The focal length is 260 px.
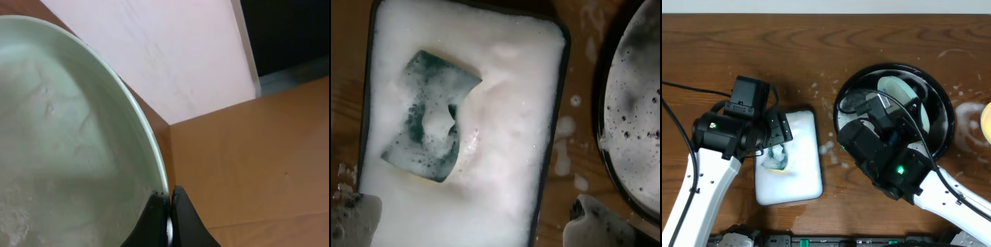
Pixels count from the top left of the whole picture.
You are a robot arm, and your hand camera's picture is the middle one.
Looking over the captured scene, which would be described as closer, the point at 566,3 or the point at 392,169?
the point at 392,169

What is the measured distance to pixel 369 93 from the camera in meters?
0.227

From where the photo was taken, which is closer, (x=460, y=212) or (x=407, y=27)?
(x=407, y=27)

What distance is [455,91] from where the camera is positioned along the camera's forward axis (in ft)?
0.789

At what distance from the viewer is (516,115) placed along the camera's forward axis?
10.28 inches

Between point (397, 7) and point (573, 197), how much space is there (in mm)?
291

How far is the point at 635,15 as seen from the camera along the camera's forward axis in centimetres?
30.2

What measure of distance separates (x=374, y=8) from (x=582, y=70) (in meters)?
0.230

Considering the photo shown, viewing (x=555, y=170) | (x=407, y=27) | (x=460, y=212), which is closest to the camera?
(x=407, y=27)

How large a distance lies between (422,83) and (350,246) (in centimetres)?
17.1

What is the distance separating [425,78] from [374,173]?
10.3 centimetres

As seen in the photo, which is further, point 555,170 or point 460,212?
point 555,170

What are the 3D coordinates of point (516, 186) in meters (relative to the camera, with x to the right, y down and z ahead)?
(0.021, 0.066, 0.272)

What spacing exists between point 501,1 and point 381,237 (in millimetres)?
274

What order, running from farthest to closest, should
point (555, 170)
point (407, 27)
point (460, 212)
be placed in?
point (555, 170)
point (460, 212)
point (407, 27)

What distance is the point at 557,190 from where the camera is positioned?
0.325 metres

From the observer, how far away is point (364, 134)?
233 millimetres

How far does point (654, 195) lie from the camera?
353mm

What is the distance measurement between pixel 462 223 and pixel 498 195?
4.8 centimetres

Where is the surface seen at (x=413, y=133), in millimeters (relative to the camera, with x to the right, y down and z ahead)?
(-79, 9, 239)

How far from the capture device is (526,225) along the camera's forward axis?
281 millimetres

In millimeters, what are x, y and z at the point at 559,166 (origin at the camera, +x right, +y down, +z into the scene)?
(76, 52, 320)

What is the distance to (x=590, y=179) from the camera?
0.333 meters
